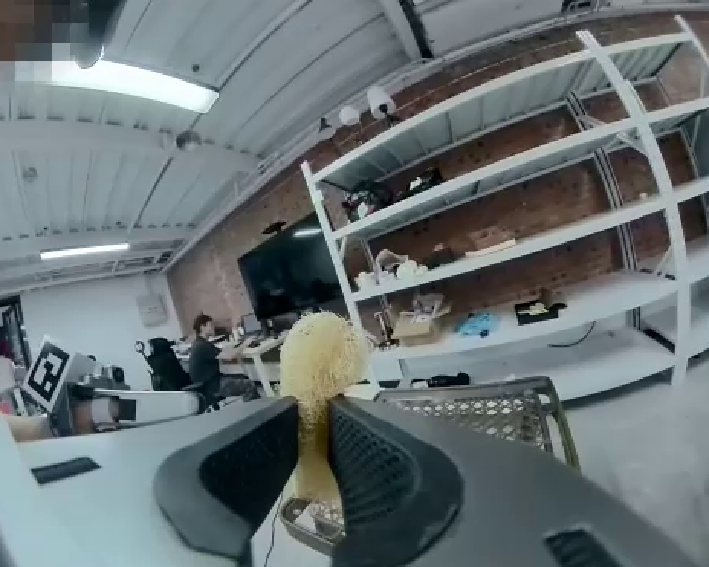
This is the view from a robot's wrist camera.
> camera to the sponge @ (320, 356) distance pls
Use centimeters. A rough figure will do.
about 10 cm
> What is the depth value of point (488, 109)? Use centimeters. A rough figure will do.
about 105 cm
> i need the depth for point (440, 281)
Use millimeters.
about 1682 mm
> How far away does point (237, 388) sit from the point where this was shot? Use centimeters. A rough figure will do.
about 181 cm
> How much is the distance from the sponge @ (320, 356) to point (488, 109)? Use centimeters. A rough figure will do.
about 160 cm
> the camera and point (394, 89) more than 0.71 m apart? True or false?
true
